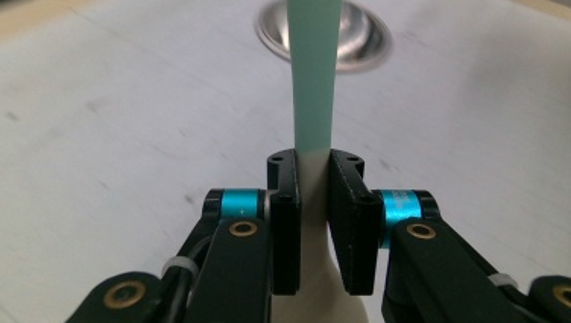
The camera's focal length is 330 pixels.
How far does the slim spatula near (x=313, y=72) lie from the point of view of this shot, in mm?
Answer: 86mm
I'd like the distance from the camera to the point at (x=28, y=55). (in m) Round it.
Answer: 0.29m
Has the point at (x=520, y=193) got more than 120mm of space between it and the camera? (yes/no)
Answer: yes
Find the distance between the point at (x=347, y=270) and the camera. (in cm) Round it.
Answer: 8cm
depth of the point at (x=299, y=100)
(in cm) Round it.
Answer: 9cm
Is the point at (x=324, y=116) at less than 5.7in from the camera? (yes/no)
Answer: yes
